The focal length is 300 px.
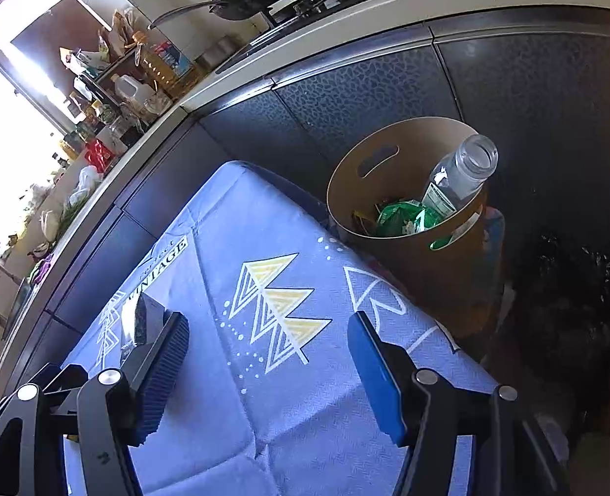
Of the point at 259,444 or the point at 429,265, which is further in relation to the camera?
the point at 429,265

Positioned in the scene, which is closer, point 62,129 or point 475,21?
point 475,21

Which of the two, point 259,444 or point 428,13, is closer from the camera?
point 259,444

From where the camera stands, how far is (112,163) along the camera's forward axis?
1038 millimetres

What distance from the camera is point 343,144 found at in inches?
25.65

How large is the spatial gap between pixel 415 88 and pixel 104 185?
93.5 cm

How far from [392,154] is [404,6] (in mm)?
231

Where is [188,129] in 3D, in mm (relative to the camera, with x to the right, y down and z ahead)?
(-364, -382, 864)

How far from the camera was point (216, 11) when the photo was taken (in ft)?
1.93

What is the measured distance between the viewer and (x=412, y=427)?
6.8 cm

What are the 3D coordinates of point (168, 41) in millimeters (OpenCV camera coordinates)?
(-505, -810, 885)

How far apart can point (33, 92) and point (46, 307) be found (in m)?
1.06

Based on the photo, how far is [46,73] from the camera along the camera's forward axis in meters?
0.85

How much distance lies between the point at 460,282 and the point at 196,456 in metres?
0.37

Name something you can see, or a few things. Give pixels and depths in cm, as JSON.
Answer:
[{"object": "tabletop", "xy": [295, 417], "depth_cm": 20.9}]

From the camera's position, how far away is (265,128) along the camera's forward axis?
0.75m

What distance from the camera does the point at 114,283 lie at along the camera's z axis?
76.7 centimetres

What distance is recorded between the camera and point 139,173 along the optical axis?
2.560ft
